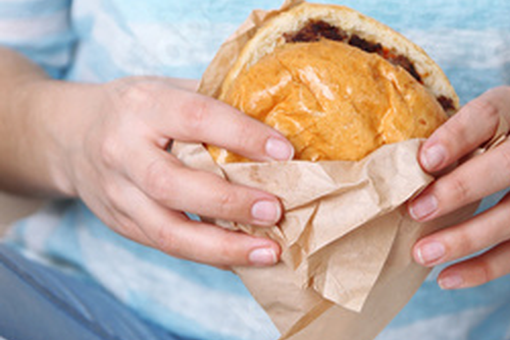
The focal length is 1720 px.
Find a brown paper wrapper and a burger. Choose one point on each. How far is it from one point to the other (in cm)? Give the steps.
Brown paper wrapper: at (329, 239), depth: about 79.8 cm
Burger: at (335, 84), depth: about 81.4 cm
Gap across the image: about 7.3 cm
Depth gap = 81.4 - 79.8 = 1.6 cm
Total distance = sqrt(gap across the image^2 + depth gap^2) = sqrt(7.3^2 + 1.6^2) = 7.5 cm
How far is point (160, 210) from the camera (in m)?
0.859
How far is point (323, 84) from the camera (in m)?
0.814
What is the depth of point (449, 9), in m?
1.001
